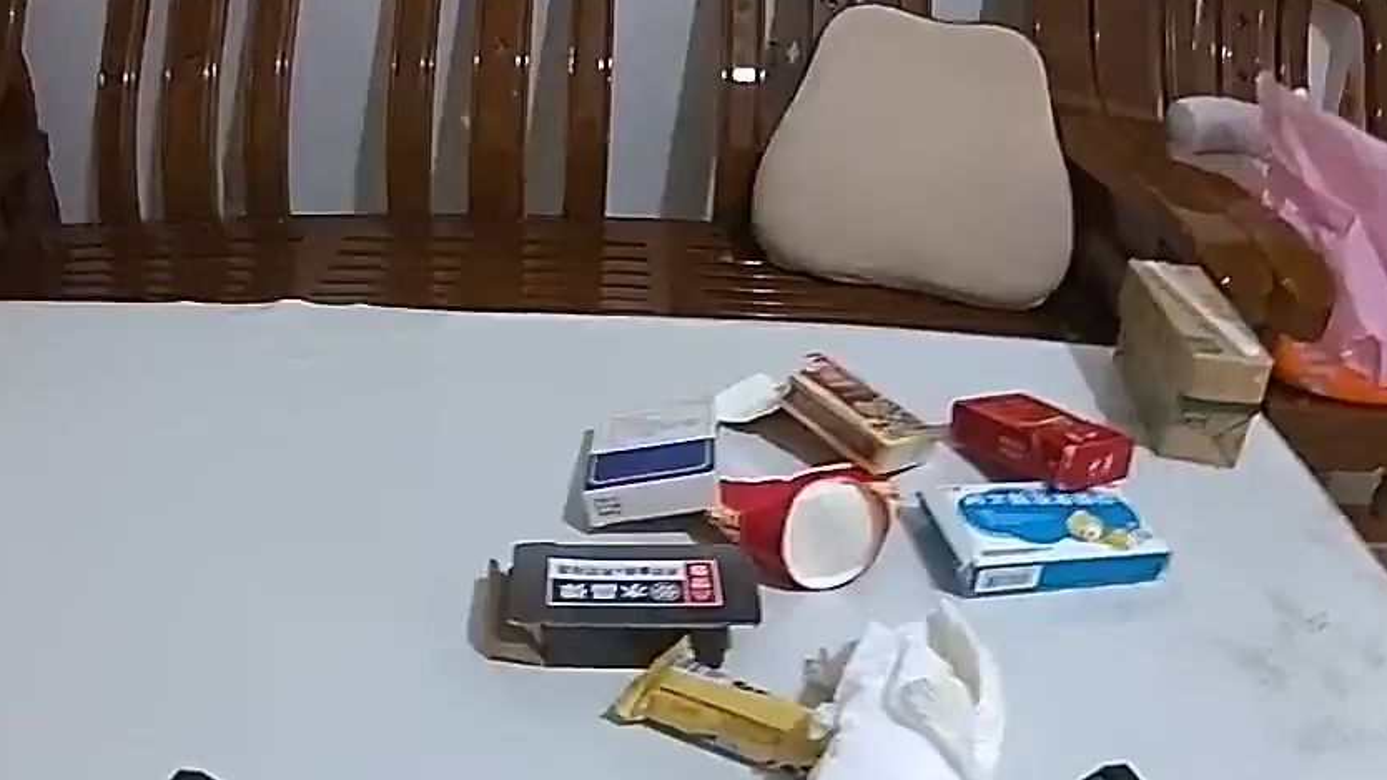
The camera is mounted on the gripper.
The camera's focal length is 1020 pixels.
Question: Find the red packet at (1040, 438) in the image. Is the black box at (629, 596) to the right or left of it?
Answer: left

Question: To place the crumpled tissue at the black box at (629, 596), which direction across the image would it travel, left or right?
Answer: left

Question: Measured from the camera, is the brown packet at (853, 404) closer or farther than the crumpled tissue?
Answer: farther

